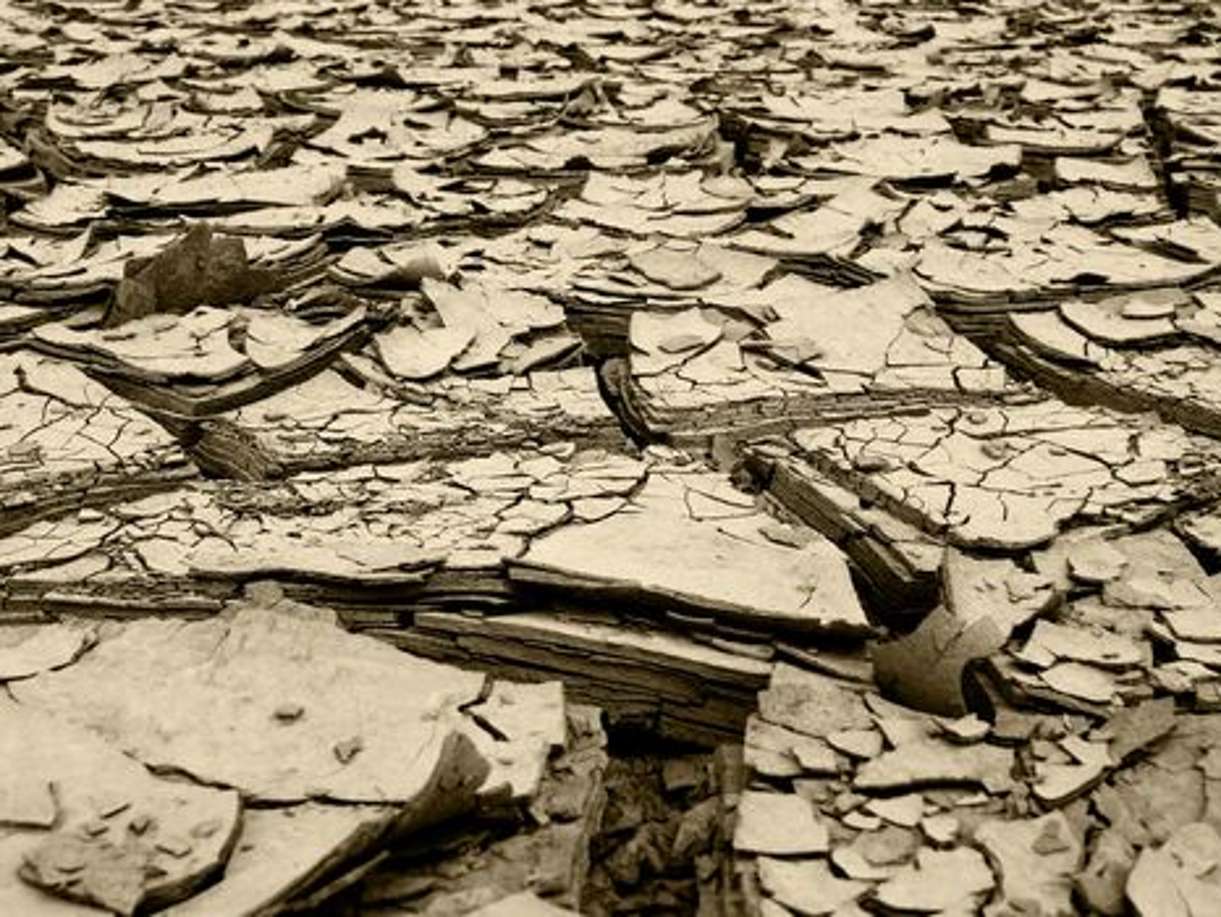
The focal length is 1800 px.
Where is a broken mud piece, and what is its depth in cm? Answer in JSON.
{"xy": [960, 632], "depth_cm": 56.8}
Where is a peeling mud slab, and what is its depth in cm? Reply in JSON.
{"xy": [465, 569], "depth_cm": 62.0}
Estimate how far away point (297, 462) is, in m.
0.71
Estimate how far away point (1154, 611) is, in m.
0.59
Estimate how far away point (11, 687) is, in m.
0.57
